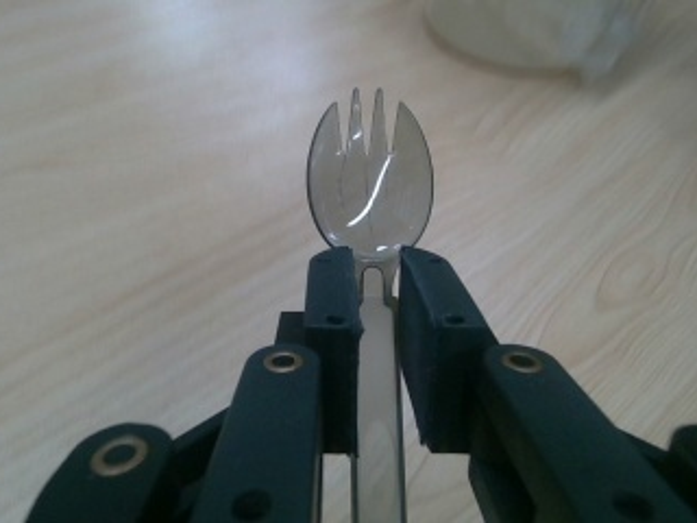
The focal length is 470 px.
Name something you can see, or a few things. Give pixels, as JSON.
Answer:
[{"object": "clear plastic spork", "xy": [367, 181]}]

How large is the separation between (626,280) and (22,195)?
0.307 m

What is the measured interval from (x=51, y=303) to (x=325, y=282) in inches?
6.45

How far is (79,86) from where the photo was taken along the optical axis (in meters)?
0.285

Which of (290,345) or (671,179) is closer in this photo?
(290,345)

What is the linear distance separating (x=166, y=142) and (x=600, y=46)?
0.286m

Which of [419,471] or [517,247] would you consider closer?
[419,471]

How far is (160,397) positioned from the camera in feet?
0.595

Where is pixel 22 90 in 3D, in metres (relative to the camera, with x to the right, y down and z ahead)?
(-0.199, -0.105, 0.278)

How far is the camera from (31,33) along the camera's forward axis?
0.313 m

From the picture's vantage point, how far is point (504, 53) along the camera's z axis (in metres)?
0.332

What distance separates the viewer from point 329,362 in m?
0.079

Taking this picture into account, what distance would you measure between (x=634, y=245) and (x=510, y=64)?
0.157m

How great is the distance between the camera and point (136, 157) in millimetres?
253

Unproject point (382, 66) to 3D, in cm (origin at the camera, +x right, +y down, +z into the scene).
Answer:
(2.3, -13.5, 32.9)

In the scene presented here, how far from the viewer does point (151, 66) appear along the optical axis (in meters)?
0.304

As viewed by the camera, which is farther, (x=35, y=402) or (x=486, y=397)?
(x=35, y=402)

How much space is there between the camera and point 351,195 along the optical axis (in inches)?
5.66
